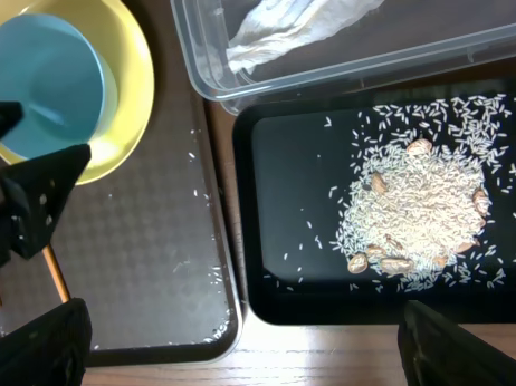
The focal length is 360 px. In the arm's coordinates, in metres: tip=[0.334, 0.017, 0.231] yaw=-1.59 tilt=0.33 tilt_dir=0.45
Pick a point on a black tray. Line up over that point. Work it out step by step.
Black tray: pixel (286, 177)
Where the gripper would land: (282, 201)
Gap right in the picture ~ 0.003 m
Gap up in the picture ~ 0.021 m
Picture right, in the arm's axes = (cos(yaw), sin(yaw)) = (cos(-1.59), sin(-1.59)) = (-0.019, -1.000)
Picture up, in the arm's axes = (-sin(yaw), cos(yaw)) = (1.000, -0.019)
Move = gap right * picture right + gap up * picture up = 0.003 * (-0.019, -1.000) + 0.021 * (1.000, -0.019) = (0.021, -0.003) m
Target = tip + move = (0.334, 0.017) + (0.021, -0.003) = (0.355, 0.014) m
Length of the move = sqrt(0.021**2 + (-0.003)**2) = 0.021 m
Lined up already (within 0.02 m)? 0.021 >= 0.02, so no
